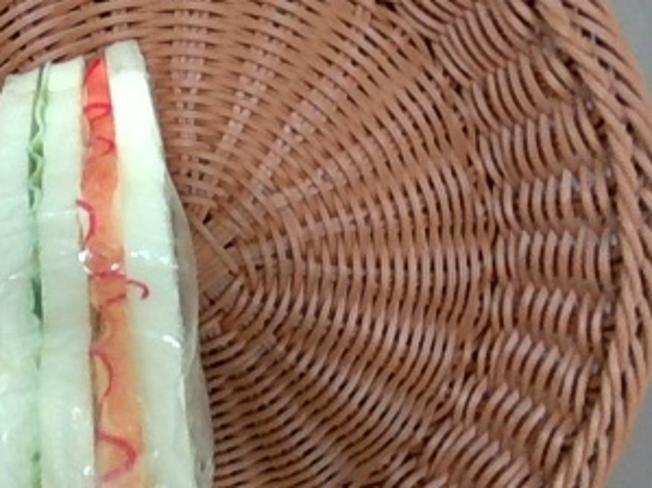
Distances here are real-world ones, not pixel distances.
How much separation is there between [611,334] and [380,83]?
0.106 m

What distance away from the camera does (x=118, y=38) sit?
0.883ft

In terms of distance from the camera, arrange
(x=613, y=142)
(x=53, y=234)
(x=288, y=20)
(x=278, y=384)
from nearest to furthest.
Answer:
(x=53, y=234), (x=613, y=142), (x=288, y=20), (x=278, y=384)

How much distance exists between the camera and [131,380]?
19.7cm

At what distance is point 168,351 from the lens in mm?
202

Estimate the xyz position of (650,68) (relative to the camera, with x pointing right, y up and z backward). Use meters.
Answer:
(0.111, 0.061, -0.314)

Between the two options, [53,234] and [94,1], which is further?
[94,1]

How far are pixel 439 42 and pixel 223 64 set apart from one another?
0.232ft

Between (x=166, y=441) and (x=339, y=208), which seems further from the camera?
(x=339, y=208)

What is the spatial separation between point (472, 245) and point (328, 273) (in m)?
0.051

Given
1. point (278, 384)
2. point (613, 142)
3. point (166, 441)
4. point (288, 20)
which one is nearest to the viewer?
point (166, 441)

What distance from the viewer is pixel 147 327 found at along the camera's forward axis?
0.668ft

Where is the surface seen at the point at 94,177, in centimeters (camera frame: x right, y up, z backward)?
(-6.2, 1.8, -22.1)

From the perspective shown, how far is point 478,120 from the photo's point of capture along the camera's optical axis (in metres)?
0.293

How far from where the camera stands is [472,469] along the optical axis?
297 mm

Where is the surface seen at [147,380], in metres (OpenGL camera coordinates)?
(-0.043, -0.033, -0.198)

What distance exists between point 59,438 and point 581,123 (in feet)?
0.566

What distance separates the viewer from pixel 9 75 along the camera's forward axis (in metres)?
0.268

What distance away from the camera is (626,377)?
27.0 centimetres

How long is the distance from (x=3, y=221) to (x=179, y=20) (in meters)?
0.095

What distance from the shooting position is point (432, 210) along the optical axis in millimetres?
294

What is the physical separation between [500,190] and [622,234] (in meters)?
0.049

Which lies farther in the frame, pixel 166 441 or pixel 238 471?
pixel 238 471
